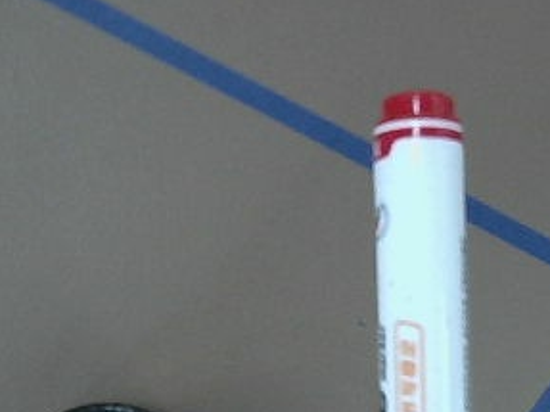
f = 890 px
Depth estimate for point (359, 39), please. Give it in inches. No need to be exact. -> About 13 inches.
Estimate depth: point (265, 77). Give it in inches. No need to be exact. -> About 14 inches.
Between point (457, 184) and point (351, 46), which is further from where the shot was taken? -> Point (351, 46).
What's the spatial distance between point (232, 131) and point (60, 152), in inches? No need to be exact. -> About 3 inches.
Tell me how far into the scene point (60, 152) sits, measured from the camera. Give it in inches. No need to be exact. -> About 14 inches.
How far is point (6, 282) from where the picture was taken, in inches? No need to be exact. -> About 15 inches.
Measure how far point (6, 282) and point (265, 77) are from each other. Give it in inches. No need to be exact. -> About 6 inches.
